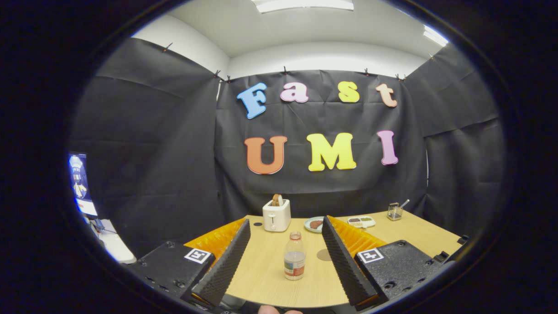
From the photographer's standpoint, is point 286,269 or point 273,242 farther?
point 273,242

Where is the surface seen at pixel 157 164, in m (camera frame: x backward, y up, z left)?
(-0.731, -0.041, 0.788)

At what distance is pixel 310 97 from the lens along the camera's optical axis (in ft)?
3.794

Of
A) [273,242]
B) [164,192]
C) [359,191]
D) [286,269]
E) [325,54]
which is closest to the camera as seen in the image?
[286,269]

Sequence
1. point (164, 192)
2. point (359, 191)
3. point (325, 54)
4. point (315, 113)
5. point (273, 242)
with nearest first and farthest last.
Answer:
point (273, 242) < point (164, 192) < point (359, 191) < point (315, 113) < point (325, 54)

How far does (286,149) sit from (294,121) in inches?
10.63

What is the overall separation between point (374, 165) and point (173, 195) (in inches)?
56.69

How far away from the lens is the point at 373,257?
0.056 metres

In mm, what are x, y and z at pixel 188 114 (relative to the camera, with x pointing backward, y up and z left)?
(-964, 379, 700)

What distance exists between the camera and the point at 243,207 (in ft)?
3.594

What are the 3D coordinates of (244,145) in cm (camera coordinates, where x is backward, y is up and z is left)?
(-117.3, 10.8, 27.8)

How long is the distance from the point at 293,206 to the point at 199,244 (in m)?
0.976

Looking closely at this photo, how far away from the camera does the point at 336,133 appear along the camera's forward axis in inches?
41.73

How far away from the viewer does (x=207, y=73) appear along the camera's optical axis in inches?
43.50

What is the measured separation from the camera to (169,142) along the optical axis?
0.819m

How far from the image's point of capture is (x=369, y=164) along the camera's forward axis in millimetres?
955

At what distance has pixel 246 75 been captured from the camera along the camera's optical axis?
53.14 inches

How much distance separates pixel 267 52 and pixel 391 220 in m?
2.486

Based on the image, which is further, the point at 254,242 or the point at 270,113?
the point at 270,113

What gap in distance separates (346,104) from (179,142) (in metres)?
1.336

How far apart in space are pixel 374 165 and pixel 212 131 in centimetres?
131.5

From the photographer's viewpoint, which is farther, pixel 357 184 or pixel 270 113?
pixel 270 113

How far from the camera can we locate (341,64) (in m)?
1.267
